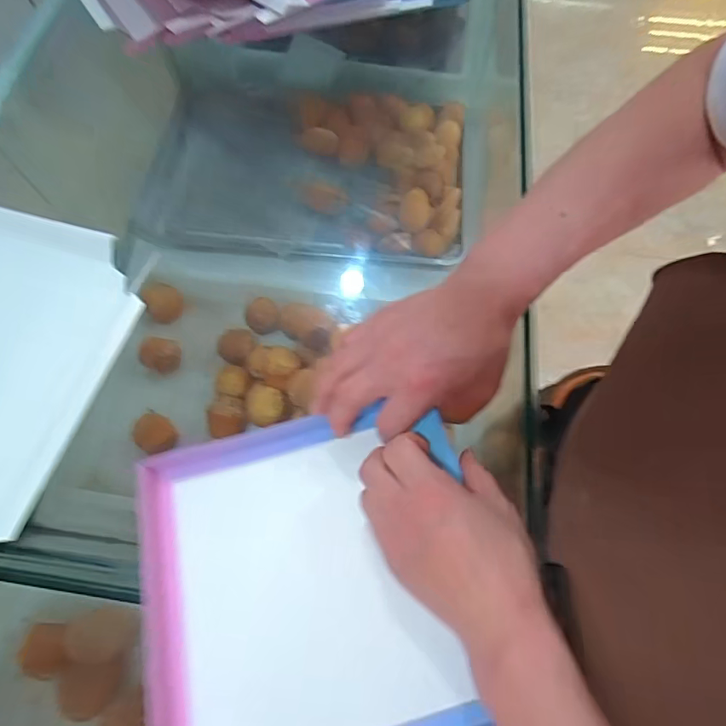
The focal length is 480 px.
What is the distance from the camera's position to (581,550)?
265 millimetres

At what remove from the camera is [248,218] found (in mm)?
902

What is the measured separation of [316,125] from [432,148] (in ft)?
0.771

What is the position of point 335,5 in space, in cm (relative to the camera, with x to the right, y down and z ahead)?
(-3.3, -42.3, 54.3)

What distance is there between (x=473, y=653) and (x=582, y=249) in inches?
10.54

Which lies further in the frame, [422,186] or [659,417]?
[422,186]

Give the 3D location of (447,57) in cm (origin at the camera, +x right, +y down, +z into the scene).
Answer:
(16.4, -59.6, 90.1)

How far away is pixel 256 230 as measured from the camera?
0.891 metres

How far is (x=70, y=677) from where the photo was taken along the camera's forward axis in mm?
609

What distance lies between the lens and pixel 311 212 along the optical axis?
0.904 metres

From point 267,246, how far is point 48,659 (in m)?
0.668

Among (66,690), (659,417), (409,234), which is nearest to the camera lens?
(659,417)

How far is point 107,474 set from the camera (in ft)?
2.360

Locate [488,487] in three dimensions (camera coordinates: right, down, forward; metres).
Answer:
(0.087, 0.086, 0.339)

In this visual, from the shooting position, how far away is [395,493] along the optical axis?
0.310 metres

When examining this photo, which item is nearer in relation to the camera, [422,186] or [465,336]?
[465,336]

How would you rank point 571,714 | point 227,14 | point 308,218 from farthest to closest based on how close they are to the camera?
1. point 308,218
2. point 227,14
3. point 571,714

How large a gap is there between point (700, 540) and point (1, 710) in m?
0.823

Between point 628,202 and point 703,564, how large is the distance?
0.241 meters

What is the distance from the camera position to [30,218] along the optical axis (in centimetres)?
46.5

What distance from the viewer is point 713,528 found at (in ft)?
0.666

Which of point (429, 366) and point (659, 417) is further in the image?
point (429, 366)

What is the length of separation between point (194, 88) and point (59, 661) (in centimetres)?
99.4
